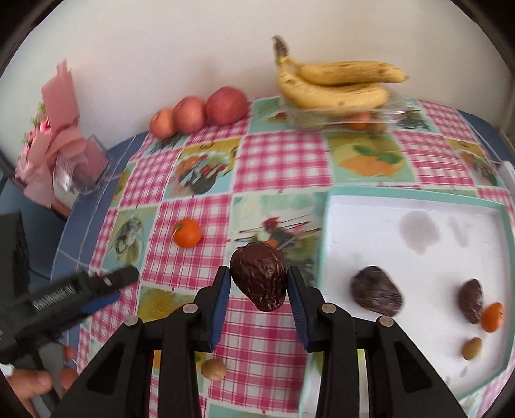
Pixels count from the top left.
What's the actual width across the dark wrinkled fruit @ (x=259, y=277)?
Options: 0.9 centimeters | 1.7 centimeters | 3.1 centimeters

3.1 centimeters

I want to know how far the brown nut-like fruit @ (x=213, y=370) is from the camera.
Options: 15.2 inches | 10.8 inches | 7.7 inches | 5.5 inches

5.5 inches

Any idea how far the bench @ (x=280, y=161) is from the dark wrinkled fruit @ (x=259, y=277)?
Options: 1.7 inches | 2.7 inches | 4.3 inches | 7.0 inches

7.0 inches

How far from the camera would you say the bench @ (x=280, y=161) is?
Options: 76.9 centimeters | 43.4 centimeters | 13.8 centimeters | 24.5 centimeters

24.5 centimeters

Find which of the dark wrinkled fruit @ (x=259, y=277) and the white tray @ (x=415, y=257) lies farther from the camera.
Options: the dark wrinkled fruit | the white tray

the white tray

